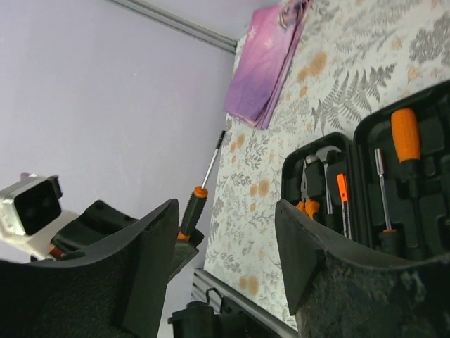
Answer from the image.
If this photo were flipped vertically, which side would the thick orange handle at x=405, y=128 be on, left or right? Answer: Right
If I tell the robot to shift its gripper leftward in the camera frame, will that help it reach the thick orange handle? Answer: No
